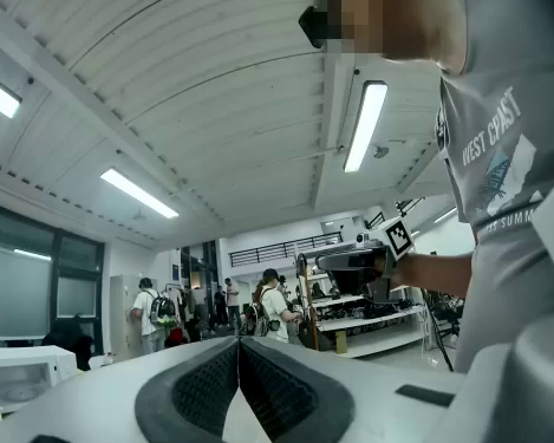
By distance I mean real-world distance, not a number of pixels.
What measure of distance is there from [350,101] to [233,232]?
307.5cm

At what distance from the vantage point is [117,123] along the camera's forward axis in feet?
3.888

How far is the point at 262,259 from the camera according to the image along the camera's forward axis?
533.2 cm

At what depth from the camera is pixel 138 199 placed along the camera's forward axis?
71.59 inches

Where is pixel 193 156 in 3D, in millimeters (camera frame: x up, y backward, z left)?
(827, -1996, 986)

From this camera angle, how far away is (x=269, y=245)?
5.566 m

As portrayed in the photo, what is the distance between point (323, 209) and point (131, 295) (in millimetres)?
4083

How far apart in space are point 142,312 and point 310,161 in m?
3.358

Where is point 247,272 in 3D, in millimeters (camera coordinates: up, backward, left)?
(-1529, -5167, 864)

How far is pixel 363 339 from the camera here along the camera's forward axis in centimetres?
268.6

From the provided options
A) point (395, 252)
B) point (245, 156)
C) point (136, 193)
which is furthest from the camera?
point (245, 156)

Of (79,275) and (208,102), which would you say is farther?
(79,275)

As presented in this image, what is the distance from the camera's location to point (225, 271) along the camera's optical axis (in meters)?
5.089

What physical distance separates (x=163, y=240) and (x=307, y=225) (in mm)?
4268

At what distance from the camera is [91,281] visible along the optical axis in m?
2.093

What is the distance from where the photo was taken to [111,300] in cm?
210.2

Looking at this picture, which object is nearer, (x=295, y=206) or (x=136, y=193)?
(x=136, y=193)

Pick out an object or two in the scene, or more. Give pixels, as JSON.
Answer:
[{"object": "microwave", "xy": [25, 377]}]
